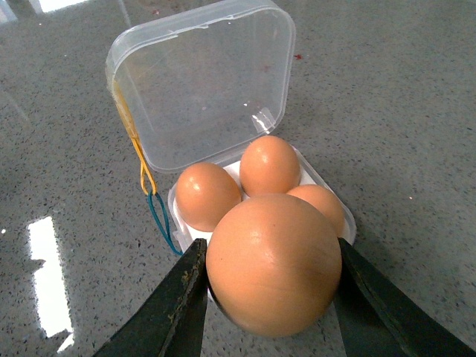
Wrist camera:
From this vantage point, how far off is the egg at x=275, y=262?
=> About 7.6 centimeters
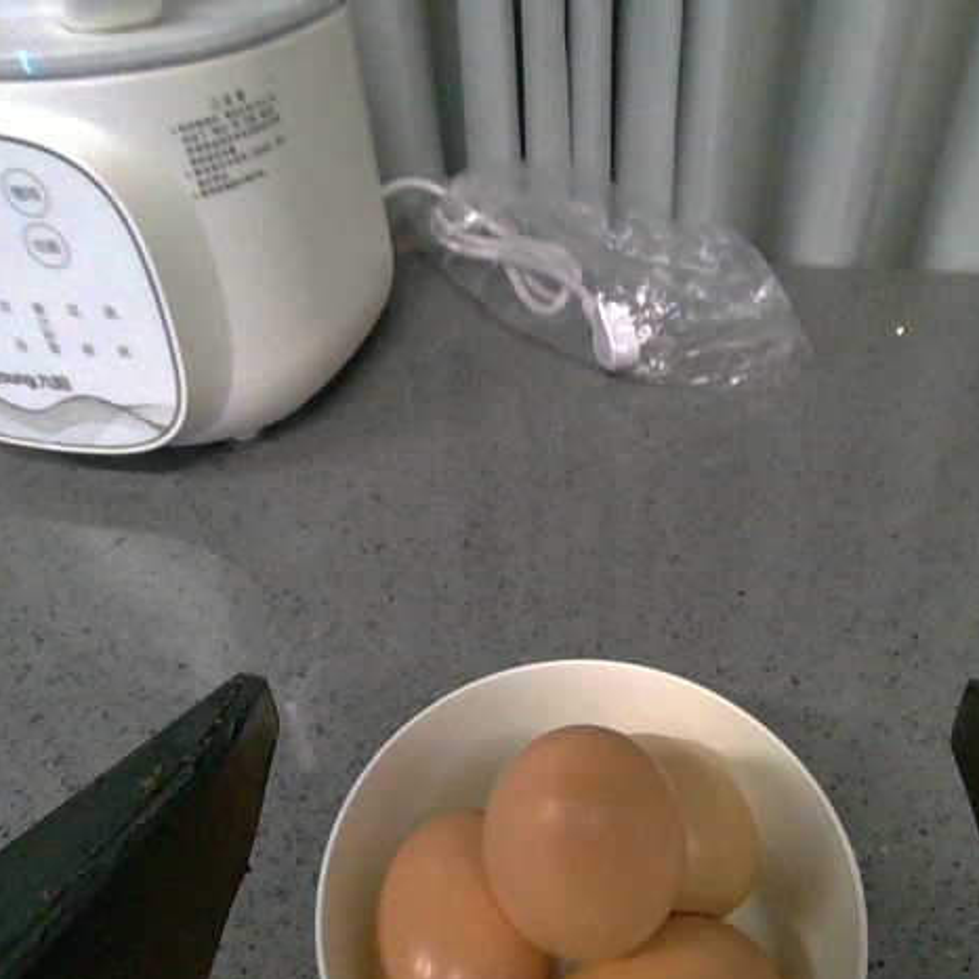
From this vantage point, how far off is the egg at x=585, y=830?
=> About 15.8 centimeters
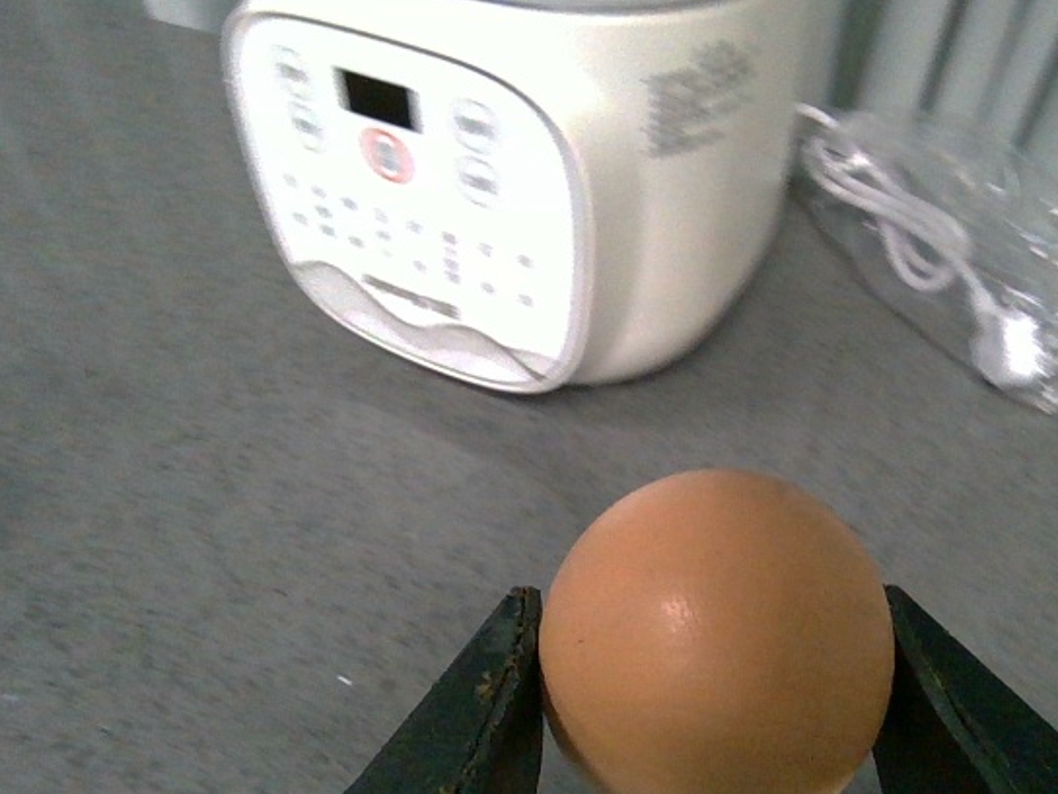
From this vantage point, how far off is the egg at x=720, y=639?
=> About 7.6 centimeters
